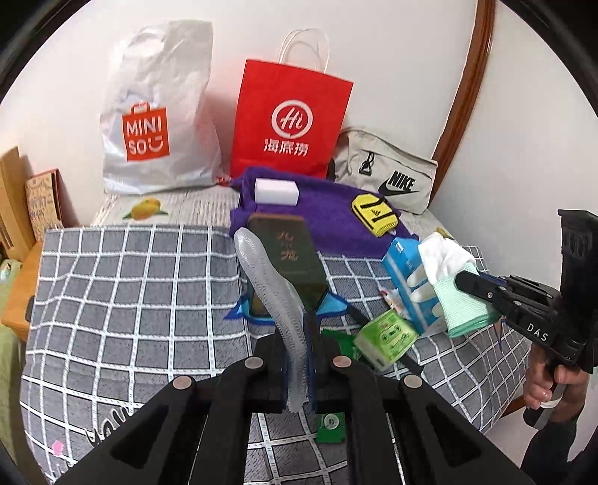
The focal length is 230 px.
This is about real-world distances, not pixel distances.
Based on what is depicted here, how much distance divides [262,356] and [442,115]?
0.923 metres

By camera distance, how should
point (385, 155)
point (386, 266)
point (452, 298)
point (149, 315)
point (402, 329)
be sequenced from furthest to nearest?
point (385, 155), point (386, 266), point (402, 329), point (149, 315), point (452, 298)

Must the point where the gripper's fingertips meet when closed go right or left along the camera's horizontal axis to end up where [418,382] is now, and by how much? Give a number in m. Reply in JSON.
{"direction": "right", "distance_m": 0.039}

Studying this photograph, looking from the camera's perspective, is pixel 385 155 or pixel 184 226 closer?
pixel 184 226

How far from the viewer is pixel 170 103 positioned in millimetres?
256

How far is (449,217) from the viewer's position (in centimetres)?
71.5

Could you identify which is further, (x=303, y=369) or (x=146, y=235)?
(x=146, y=235)

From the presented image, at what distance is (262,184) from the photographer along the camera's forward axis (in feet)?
1.368

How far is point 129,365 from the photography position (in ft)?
0.546

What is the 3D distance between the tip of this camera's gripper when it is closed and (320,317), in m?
0.150

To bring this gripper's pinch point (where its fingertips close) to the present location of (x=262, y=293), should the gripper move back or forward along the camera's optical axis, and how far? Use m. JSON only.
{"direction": "back", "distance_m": 0.031}

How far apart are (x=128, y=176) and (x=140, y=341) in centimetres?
31.4

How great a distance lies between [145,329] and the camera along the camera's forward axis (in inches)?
7.95

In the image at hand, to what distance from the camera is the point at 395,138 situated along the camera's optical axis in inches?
24.55

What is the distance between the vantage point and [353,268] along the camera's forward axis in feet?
1.162

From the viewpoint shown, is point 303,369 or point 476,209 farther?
point 476,209

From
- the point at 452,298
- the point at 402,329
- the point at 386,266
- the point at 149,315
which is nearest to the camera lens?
the point at 452,298

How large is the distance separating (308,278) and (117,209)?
37.0 cm

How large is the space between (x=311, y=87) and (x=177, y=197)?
0.342 metres

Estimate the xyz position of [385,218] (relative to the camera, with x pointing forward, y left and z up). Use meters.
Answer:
(0.436, -0.182, 0.082)

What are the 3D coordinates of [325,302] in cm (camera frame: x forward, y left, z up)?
(29.1, -3.9, -5.6)

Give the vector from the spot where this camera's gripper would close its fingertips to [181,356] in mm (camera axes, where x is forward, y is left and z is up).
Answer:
(64, 113, -63)

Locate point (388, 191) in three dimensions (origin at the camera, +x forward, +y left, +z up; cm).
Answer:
(53.5, -23.8, 17.4)

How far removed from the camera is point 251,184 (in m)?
0.436

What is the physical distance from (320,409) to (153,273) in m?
0.270

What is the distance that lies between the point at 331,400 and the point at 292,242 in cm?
21.7

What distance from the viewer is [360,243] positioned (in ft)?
1.182
